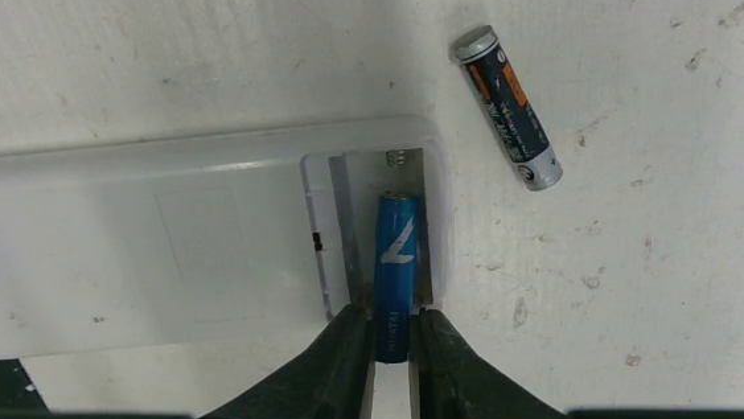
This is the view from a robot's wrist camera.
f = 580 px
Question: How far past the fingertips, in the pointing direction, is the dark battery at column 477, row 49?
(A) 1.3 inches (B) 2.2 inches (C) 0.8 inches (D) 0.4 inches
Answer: (A)

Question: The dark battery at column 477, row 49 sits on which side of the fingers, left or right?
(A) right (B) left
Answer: (A)

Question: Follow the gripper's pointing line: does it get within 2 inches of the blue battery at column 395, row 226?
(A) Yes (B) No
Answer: (A)

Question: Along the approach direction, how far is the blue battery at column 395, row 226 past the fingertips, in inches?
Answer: 0.3 inches.

